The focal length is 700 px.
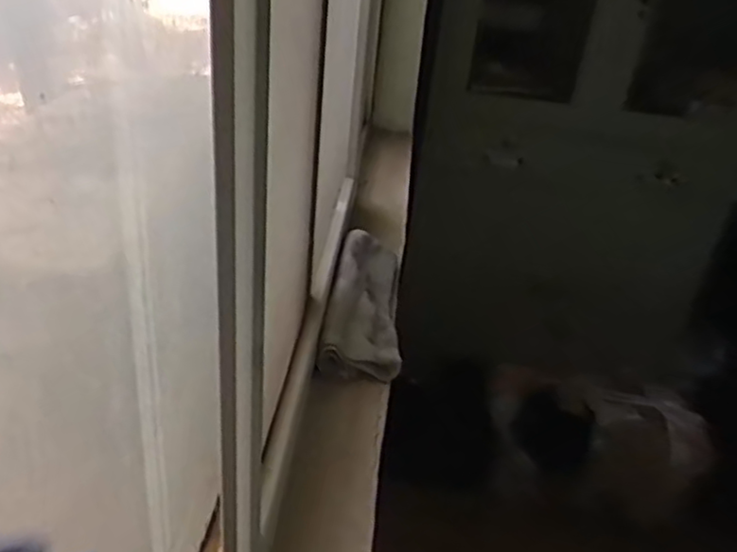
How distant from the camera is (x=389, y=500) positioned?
2.264 metres

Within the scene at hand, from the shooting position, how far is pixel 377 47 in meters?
1.835

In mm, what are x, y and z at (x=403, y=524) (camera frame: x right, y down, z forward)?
(112, 795, 2257)

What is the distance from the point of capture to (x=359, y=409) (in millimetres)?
869

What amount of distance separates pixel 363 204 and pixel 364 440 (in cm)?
74.2

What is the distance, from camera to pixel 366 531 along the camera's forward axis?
72.3 centimetres

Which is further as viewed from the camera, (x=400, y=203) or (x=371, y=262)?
(x=400, y=203)

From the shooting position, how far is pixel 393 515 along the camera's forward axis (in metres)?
2.252

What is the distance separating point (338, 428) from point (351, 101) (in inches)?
26.14

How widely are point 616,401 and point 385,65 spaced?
4.323 feet

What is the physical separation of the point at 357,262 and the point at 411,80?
915 millimetres

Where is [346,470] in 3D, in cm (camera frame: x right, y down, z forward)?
(-2.5, 22.4, 81.0)

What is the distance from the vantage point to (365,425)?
2.787 ft

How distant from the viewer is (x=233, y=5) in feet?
1.024

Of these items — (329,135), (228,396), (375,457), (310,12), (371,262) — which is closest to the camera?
(228,396)

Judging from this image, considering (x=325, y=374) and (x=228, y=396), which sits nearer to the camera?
(x=228, y=396)

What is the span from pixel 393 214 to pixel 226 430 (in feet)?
3.450

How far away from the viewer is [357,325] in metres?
0.978

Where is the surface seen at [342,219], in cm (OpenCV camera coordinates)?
(-4.6, -9.8, 122.9)

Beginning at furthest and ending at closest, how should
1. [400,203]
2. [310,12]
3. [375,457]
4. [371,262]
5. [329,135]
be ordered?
[400,203]
[329,135]
[371,262]
[375,457]
[310,12]

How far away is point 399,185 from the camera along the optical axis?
1556 millimetres

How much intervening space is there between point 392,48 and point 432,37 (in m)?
0.340

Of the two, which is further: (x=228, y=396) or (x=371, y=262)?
(x=371, y=262)
